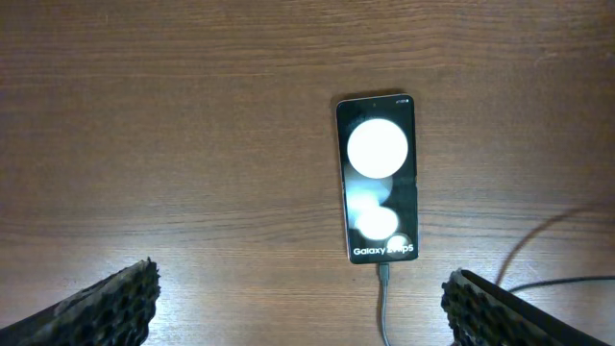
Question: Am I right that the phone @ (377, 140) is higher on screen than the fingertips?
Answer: yes

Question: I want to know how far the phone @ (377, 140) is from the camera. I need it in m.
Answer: 0.29 m

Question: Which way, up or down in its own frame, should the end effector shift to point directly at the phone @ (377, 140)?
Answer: down

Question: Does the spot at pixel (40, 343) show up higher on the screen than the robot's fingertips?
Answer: no

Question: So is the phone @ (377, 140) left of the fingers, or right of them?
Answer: right

